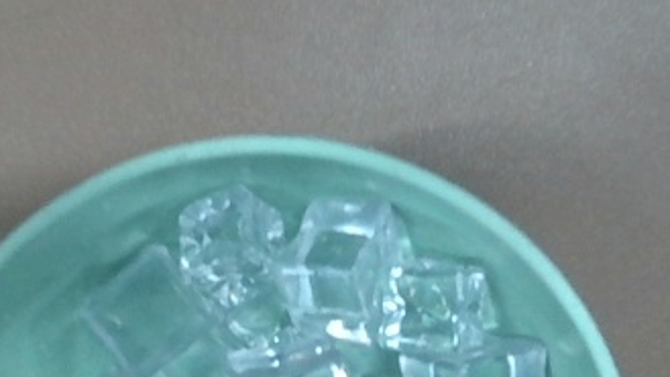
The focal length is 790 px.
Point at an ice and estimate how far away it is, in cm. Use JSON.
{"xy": [337, 267], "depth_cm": 17.4}
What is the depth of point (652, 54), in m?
0.186
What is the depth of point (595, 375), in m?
0.139
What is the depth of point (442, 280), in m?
0.172
